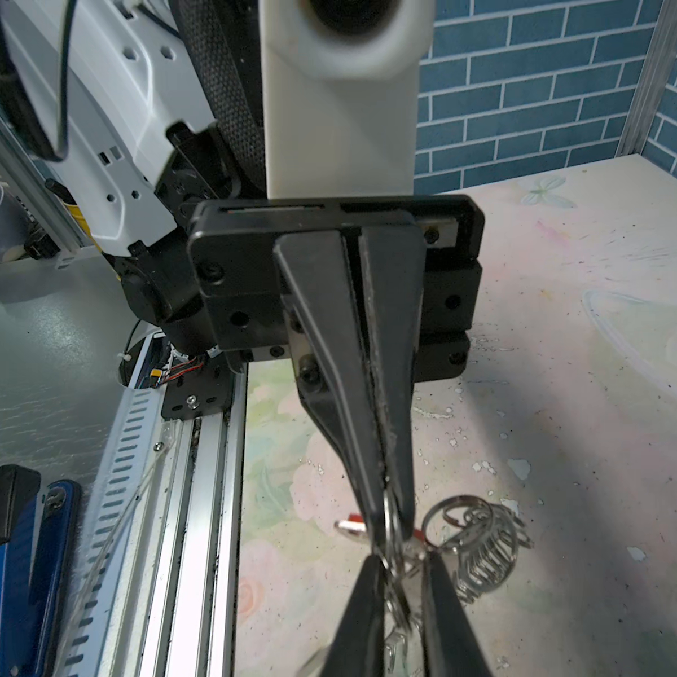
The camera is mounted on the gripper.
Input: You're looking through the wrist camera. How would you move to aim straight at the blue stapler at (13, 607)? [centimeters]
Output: To center the blue stapler on the tool axis, the gripper moves 27.5 centimetres left and 18.8 centimetres down.
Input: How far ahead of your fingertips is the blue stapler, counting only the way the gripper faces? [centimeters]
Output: In the pointing direction, the distance still to close between the jaws and the blue stapler is 10.3 centimetres.
